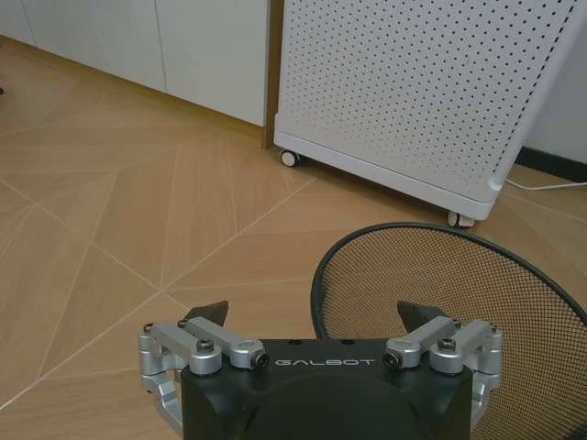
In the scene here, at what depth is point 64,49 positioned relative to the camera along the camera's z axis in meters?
1.37

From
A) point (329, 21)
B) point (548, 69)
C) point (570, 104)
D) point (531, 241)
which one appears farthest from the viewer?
point (570, 104)

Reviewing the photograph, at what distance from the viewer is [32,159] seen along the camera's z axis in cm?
91.1

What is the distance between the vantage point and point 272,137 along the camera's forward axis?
41.09 inches

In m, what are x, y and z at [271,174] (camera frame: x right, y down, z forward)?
(-0.061, -0.134, 0.952)

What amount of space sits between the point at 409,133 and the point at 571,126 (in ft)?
1.99

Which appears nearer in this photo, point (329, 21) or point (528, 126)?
point (528, 126)

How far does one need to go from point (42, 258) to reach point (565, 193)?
4.184 feet

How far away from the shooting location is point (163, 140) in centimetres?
105.5

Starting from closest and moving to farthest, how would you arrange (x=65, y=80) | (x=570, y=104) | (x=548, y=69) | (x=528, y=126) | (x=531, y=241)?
(x=548, y=69) → (x=528, y=126) → (x=531, y=241) → (x=570, y=104) → (x=65, y=80)

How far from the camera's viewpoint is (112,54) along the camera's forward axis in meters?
1.22

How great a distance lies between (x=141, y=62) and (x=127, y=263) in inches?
31.78

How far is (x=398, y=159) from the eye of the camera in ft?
2.61

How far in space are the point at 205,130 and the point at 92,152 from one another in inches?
12.96

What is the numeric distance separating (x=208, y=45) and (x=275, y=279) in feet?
2.29

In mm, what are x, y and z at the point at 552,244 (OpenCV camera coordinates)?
(592, 43, 821)

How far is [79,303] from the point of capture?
0.57 metres

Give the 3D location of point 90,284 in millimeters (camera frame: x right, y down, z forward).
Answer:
(-343, 100, 606)

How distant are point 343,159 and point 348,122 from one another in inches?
3.57

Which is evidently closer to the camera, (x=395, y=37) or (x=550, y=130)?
(x=395, y=37)

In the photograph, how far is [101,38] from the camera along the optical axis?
3.970 ft

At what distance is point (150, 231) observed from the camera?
73.0 centimetres

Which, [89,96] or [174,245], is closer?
[174,245]
